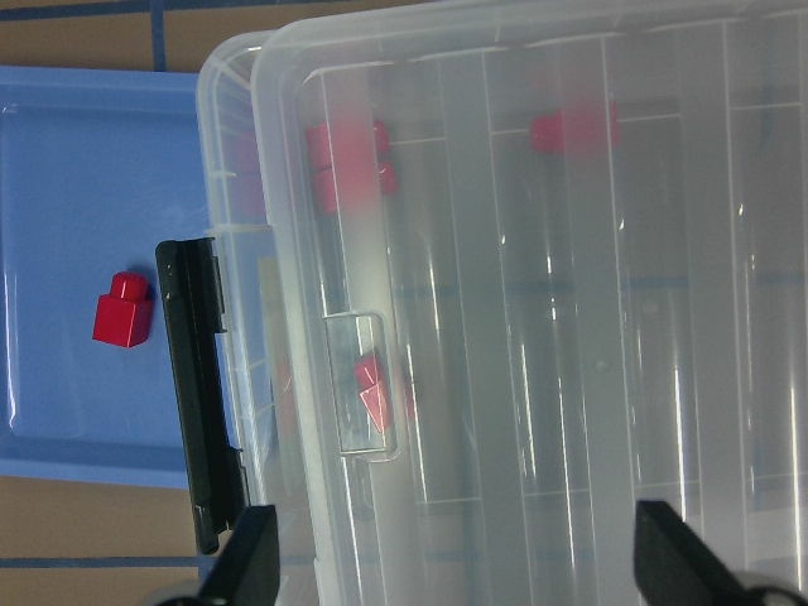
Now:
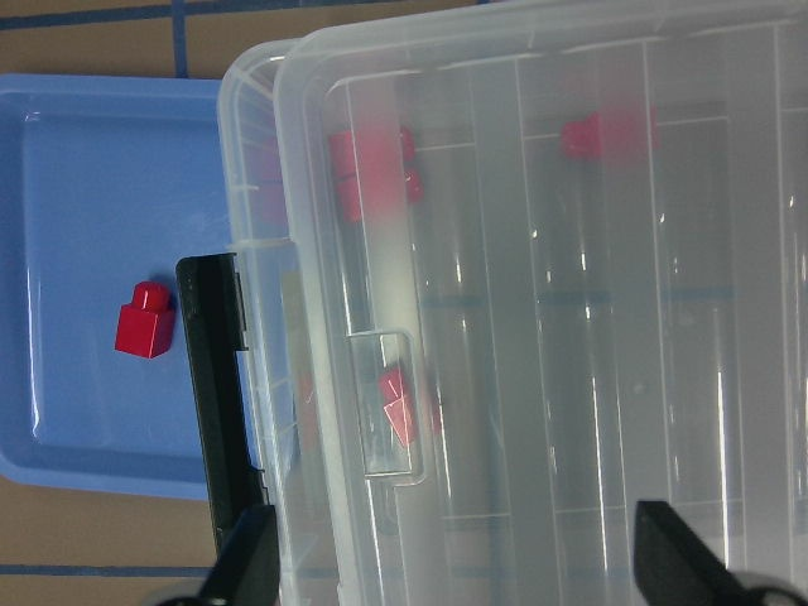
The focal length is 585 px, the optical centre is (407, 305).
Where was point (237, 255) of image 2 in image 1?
[216, 239]
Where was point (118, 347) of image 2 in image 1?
[96, 337]
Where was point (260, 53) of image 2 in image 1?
[238, 44]
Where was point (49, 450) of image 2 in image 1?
[25, 441]
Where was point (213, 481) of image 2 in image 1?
[193, 461]
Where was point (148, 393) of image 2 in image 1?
[125, 383]
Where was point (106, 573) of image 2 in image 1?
[82, 564]
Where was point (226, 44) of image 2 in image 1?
[204, 40]
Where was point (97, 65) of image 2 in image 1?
[75, 58]
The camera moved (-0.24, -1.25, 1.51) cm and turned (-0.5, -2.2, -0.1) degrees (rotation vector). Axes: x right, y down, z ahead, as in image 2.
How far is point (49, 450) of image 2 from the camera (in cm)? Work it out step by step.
In image 1: (25, 441)
Lens distortion: small
With the camera's turn undone = (25, 441) rotated by (0.5, 2.2, 0.1) degrees = (57, 432)
Parallax in y = 432 - 450 = -18 px
Pixels from centre = 432 - 305 = 127 px
Depth = (focal length · move down - pixels from centre · move ahead) / parallax = (585 · (-1.25) - 127 · 1.51) / (-18) = (-731.25 - 191.77) / (-18) = -923.02 / (-18) = 51.3 cm
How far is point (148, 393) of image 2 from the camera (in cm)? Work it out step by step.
In image 1: (125, 383)
Lens distortion: small
With the camera's turn undone = (125, 383) rotated by (0.5, 2.2, 0.1) degrees = (152, 376)
Parallax in y = 376 - 393 = -17 px
Pixels from centre = 376 - 305 = 71 px
Depth = (focal length · move down - pixels from centre · move ahead) / parallax = (585 · (-1.25) - 71 · 1.51) / (-17) = (-731.25 - 107.21) / (-17) = -838.46 / (-17) = 49.3 cm
